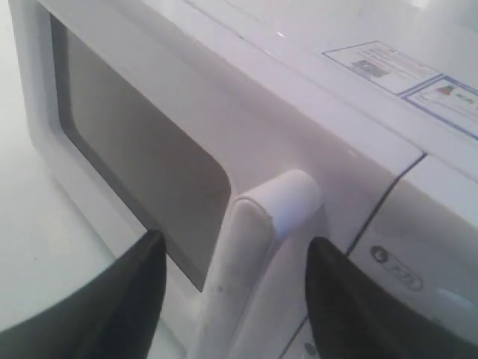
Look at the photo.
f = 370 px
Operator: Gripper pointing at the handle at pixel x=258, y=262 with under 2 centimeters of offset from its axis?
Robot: Yes.
